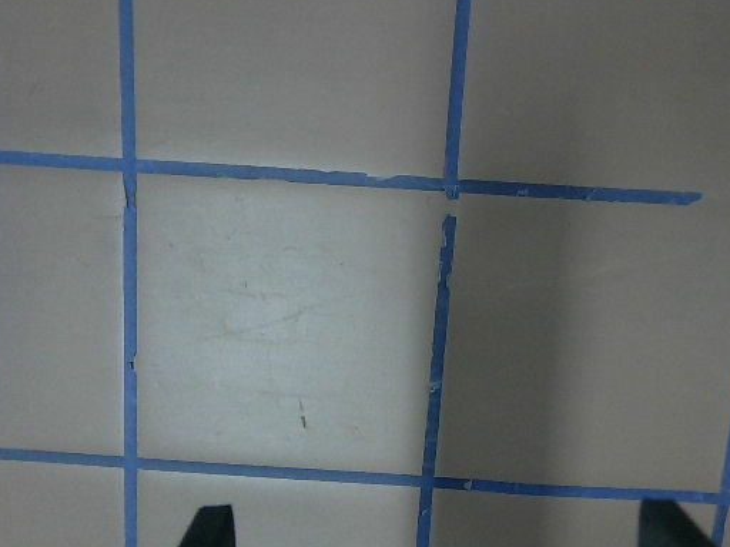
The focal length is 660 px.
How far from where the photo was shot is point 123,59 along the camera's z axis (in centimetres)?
48.2

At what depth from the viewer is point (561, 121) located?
18.87 inches

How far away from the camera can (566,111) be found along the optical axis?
18.81 inches

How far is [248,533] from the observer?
0.550 meters

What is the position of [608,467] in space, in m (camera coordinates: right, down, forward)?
(0.196, 0.157, 0.528)

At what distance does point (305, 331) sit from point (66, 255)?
0.191 m

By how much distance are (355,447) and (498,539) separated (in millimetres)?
142

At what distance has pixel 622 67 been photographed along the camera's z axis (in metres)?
0.471

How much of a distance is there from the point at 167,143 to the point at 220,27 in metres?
0.091

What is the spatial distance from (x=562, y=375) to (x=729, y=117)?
22.6cm

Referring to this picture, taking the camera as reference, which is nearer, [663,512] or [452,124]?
[663,512]

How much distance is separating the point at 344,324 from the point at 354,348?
21mm

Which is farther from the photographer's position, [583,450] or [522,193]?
[583,450]

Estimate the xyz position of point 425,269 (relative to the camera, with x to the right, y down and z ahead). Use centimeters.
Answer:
(4.6, -0.3, 50.3)

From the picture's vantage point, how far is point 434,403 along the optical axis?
0.523 m

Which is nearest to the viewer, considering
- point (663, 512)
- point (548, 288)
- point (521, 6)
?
point (663, 512)

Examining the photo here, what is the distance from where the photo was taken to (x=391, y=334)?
1.685 ft

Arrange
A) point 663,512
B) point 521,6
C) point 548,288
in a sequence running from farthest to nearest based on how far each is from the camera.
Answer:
point 548,288 → point 521,6 → point 663,512

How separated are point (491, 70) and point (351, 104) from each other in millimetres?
103

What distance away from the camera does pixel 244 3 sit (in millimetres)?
472

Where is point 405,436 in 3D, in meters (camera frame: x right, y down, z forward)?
(0.033, 0.131, 0.529)

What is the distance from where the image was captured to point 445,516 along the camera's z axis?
541 millimetres
